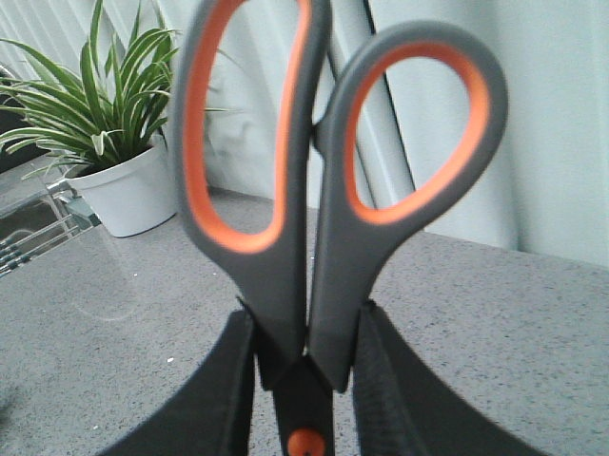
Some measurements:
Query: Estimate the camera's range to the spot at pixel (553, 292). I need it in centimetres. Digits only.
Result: 40.9
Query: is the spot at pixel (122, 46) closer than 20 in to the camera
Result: no
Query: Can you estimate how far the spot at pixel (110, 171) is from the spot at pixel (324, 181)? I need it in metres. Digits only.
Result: 0.720
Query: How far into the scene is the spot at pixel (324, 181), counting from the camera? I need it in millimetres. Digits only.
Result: 112
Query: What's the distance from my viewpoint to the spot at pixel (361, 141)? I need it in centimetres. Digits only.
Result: 56.9
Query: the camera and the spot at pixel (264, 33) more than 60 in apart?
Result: no
